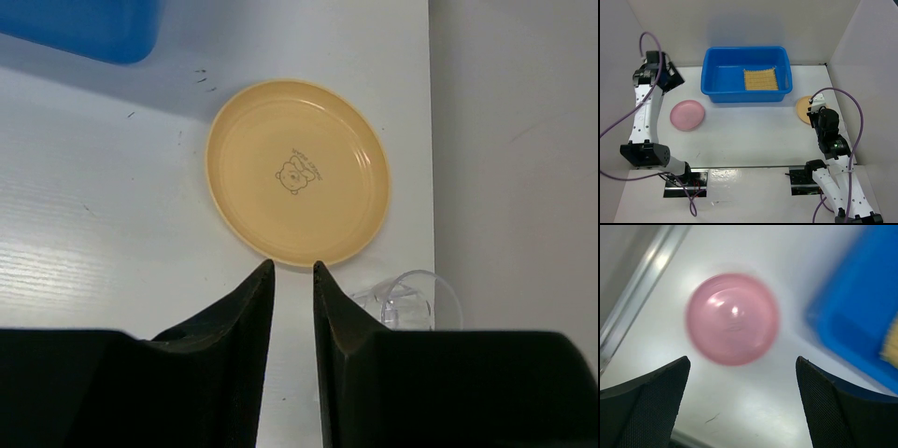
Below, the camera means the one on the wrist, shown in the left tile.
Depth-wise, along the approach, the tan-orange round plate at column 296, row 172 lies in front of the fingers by 0.205 metres.
